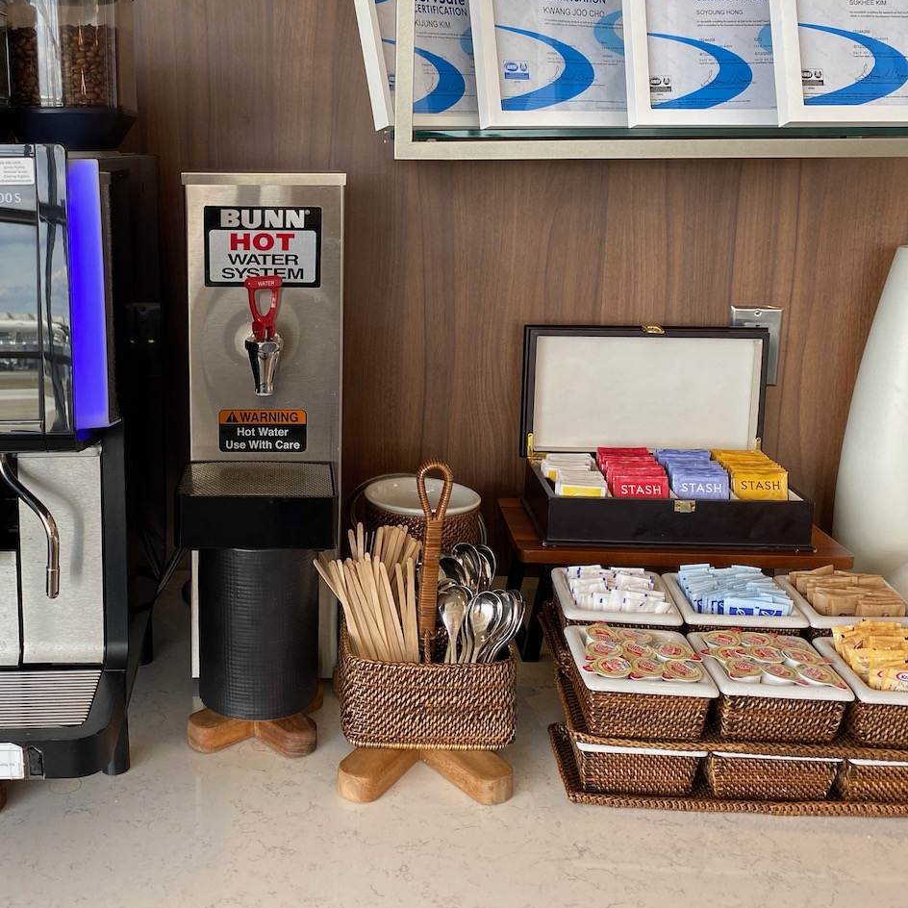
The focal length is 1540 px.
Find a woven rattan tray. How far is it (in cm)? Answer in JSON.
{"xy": [790, 749], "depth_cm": 136.5}
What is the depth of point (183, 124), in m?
1.718
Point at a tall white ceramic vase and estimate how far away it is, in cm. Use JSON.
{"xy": [901, 422], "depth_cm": 166.1}
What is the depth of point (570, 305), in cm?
176.3
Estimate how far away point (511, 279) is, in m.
1.756
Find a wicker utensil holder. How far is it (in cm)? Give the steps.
Position in the image: (428, 683)
Opposite edges: (428, 746), (431, 461)
Span in pixels = sqrt((431 - 428)^2 + (746 - 461)^2) = 285 px
True span: about 26.2 cm
Distance = focal length * true span / span in pixels = 1540 * 26.2 / 285 = 141.6 cm
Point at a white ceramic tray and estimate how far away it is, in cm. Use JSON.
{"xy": [895, 694], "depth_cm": 135.7}
